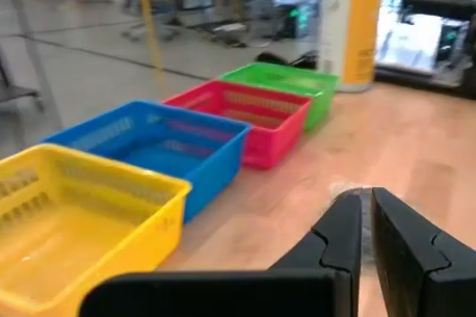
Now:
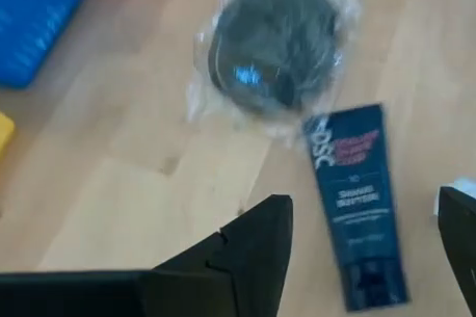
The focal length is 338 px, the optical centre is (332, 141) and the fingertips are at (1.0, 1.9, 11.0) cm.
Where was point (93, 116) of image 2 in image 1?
[231, 251]
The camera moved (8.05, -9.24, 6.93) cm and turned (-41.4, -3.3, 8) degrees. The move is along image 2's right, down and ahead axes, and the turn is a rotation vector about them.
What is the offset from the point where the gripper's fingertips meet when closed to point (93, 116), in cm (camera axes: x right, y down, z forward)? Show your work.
Match in image 1: (231, 251)
Lens distortion: small
Without the rotation = (231, 251) rotated by (41.4, 3.3, -8) degrees = (249, 8)
Parallax in x = 249 − 93 = 156 px
Pixels from centre = 249 − 332 = -83 px
Depth = (focal length × move right − pixels from centre × move ahead) ÷ parallax = (338 × 8.05 − (-83) × 6.93) ÷ 156 = (2720.9 − (-575.19)) ÷ 156 = 3296.09 ÷ 156 = 21.1 cm
Right of the camera ≈ -15.1 cm
Down from the camera ≈ -1.6 cm
From the fingertips = (right, down, depth) − fingertips = (-15.1, -1.6, 21.1) − (1.0, 1.9, 11.0) = (-16.1, -3.5, 10.1) cm
Would closing now pinch that exact spot? no
